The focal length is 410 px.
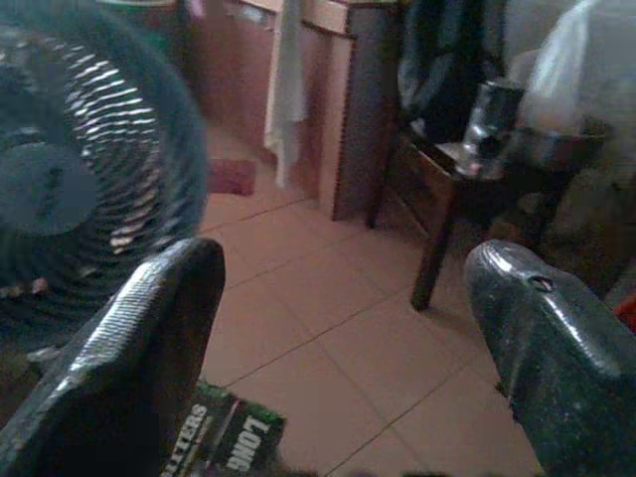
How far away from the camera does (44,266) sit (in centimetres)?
26.7

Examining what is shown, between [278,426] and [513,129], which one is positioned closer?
[278,426]

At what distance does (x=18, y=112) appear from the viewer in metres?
0.243

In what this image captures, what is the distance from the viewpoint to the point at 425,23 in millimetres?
929

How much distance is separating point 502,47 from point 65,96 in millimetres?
947

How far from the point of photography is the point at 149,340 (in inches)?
2.45

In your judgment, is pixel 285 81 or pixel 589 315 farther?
pixel 285 81

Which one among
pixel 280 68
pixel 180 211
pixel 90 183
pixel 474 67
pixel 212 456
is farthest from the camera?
pixel 280 68

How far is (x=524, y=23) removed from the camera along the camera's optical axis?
0.893 m

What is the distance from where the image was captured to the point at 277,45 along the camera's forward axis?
1.144m

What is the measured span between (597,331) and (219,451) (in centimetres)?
70.0

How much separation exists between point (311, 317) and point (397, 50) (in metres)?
0.694

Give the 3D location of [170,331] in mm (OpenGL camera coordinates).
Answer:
(-26, -16, -69)

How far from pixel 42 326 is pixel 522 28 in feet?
3.396

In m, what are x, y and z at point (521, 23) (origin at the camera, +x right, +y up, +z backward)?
(0.442, 0.479, -0.897)

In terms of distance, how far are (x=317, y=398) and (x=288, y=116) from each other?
0.807m

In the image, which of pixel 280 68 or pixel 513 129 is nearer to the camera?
pixel 513 129

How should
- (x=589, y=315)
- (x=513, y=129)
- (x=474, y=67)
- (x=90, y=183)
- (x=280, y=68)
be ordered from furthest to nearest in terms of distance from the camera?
1. (x=280, y=68)
2. (x=474, y=67)
3. (x=513, y=129)
4. (x=90, y=183)
5. (x=589, y=315)

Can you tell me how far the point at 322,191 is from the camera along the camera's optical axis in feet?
4.272

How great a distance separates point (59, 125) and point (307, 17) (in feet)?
3.343

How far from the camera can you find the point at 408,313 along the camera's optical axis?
1.044m

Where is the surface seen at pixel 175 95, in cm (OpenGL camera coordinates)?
(-11.0, 10.8, -30.5)

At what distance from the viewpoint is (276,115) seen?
122.3 cm
